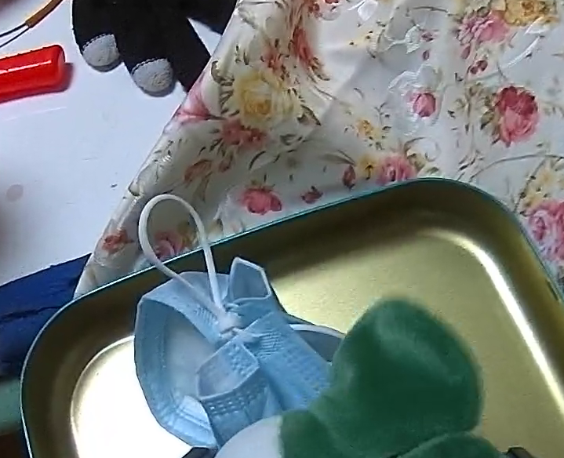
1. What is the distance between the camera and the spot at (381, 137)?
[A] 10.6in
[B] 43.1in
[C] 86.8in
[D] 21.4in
[A]
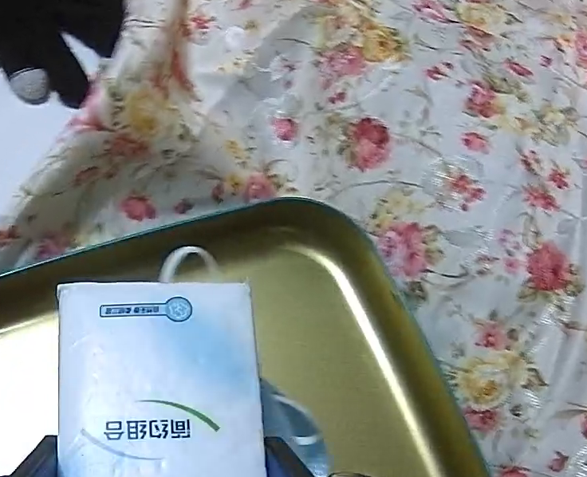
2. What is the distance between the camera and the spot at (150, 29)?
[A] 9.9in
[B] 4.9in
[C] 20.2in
[A]
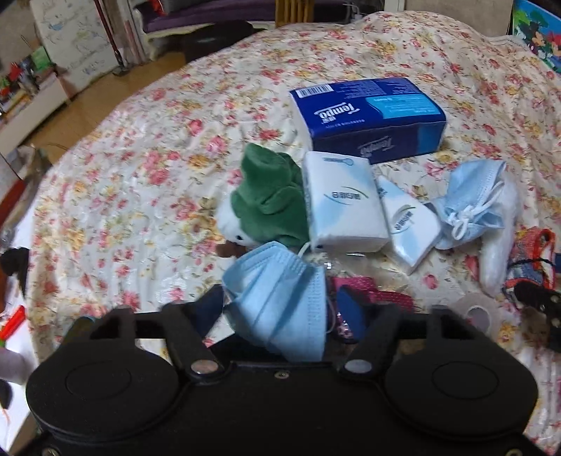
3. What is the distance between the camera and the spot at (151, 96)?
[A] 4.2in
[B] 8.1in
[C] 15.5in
[C]
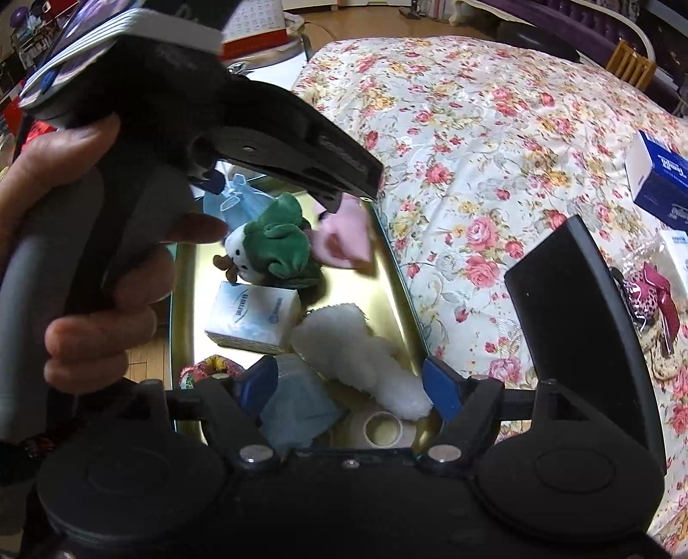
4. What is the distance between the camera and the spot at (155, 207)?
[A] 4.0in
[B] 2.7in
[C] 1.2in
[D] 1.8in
[A]
